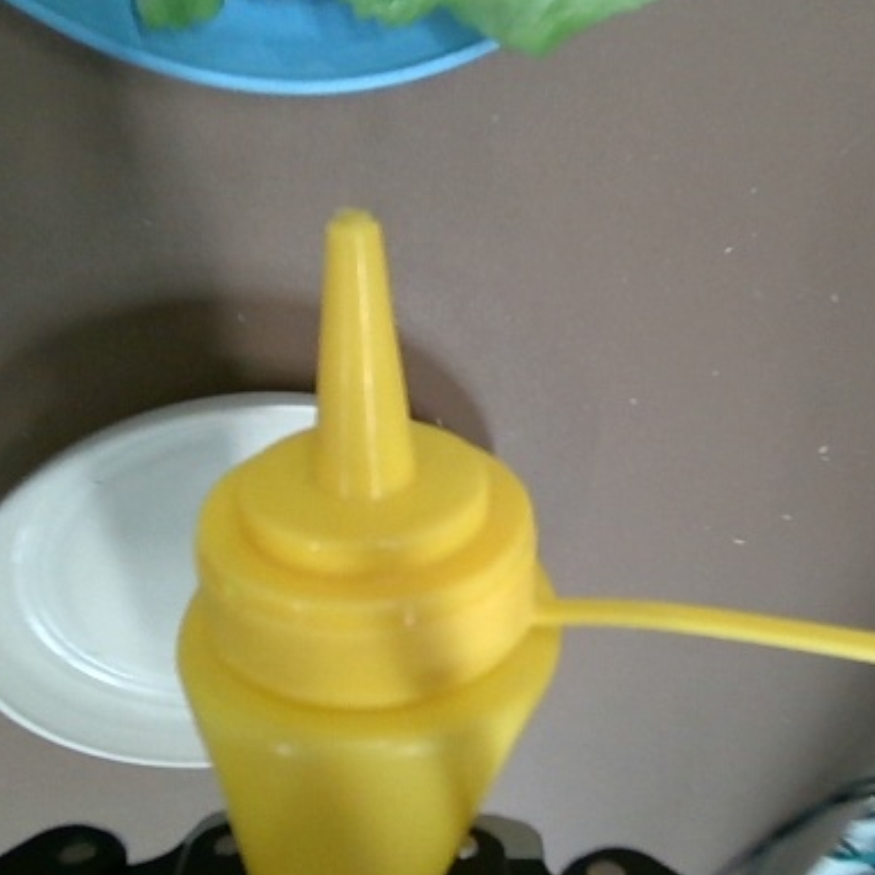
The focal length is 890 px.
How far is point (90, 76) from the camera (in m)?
0.207
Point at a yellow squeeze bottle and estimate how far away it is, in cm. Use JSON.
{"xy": [369, 660], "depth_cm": 9.0}
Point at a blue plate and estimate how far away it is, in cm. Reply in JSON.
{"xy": [294, 42], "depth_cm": 19.3}
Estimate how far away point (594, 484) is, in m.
0.362
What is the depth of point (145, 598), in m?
0.326
